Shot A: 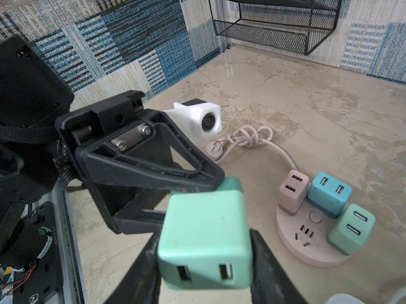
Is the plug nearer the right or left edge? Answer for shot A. right
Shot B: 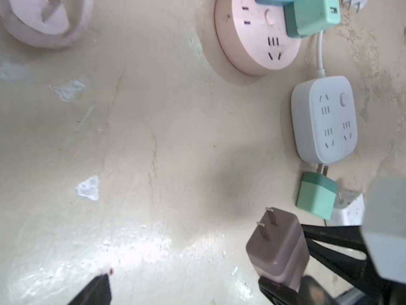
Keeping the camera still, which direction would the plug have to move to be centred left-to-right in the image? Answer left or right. left
